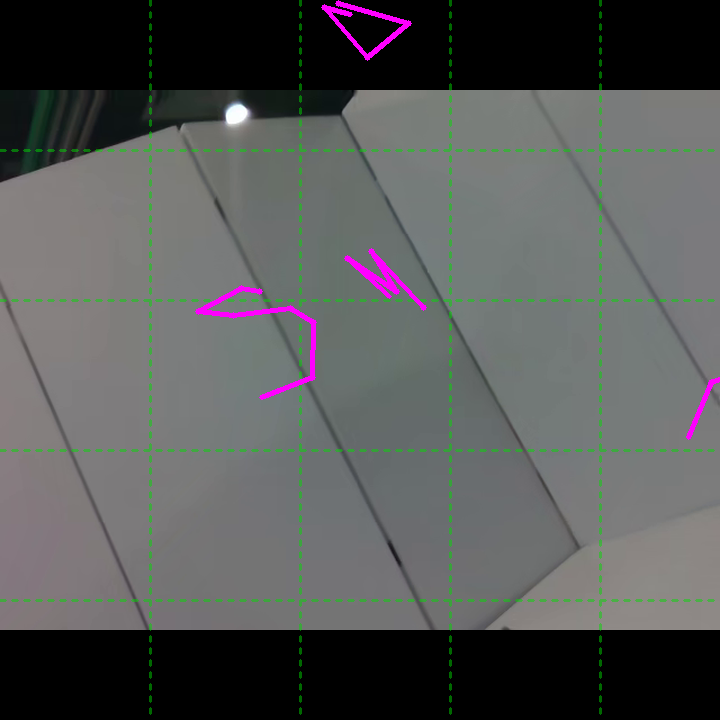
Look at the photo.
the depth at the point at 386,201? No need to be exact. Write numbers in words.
One hundred forty-six centimetres
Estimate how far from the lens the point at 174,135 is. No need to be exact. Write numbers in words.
One hundred thirty centimetres
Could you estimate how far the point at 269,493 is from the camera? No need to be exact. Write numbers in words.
One hundred fifteen centimetres
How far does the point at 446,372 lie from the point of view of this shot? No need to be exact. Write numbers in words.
One hundred thirty-six centimetres
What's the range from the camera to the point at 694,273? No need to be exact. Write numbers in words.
One hundred eight centimetres
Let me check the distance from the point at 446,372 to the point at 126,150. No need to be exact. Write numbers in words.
Seventy-three centimetres
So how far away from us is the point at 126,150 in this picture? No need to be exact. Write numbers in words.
One hundred twenty-six centimetres
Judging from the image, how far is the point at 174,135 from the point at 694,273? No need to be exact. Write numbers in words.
Ninety-five centimetres
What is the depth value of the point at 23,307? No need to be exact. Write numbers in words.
One hundred fourteen centimetres
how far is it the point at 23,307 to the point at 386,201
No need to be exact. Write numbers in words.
Seventy-three centimetres
